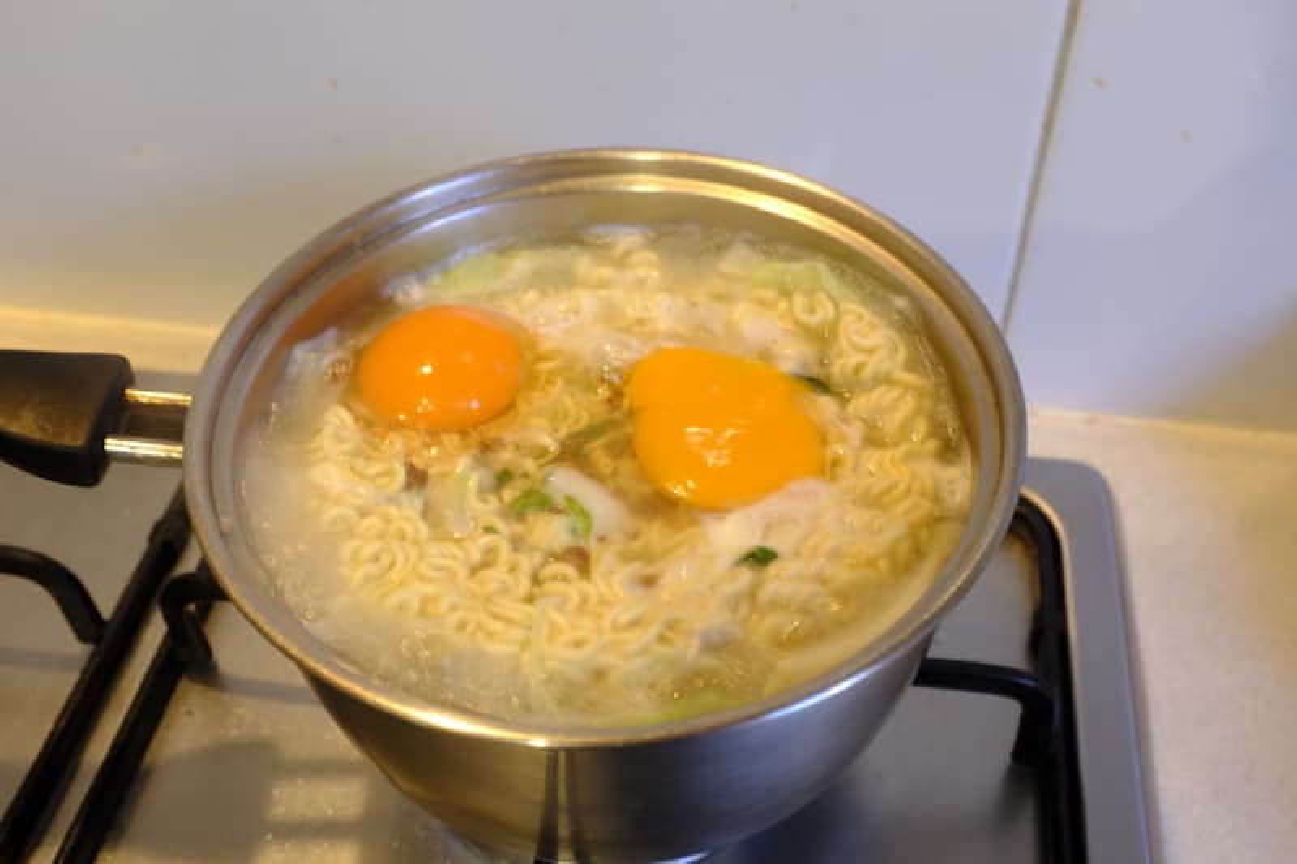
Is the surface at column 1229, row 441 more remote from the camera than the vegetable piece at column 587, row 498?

Yes.

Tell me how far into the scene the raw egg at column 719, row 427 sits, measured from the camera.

Roughly 0.407 m.

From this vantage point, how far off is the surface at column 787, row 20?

Roughly 0.437 m.

